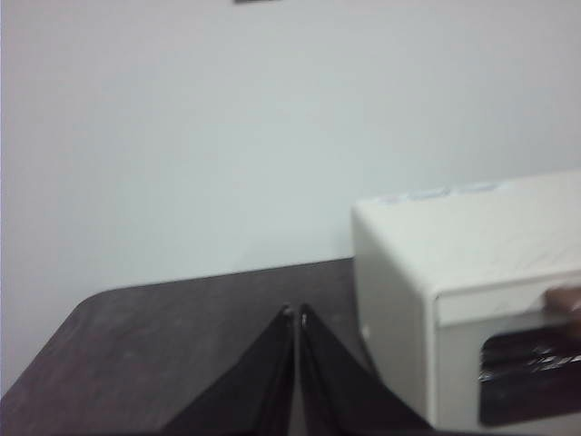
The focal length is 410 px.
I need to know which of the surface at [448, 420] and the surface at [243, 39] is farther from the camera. surface at [243, 39]
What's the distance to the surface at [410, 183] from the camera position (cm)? 75.7
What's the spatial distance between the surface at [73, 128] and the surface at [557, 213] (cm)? 68.7
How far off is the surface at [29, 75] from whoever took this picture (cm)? 64.8
